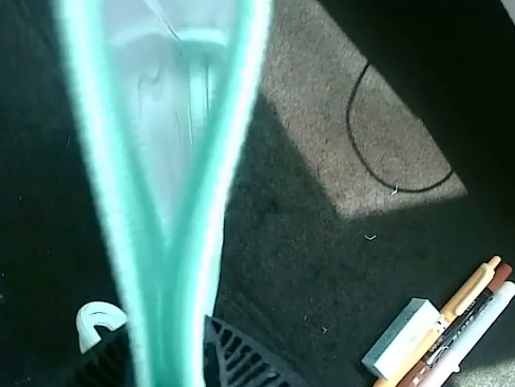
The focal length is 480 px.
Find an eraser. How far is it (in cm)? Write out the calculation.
Pixel: (418, 316)
Edge pixels: (373, 372), (430, 302)
Apparent size = √((430 − 373)² + (372 − 302)²) = 90 px
Actual size ≈ 6.7 cm
Distance from the camera = focal length × actual size / apparent size = 480 × 6.7 / 90 = 35.7 cm
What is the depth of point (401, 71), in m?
0.38
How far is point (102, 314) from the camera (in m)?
0.29
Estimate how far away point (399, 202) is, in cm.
36.7
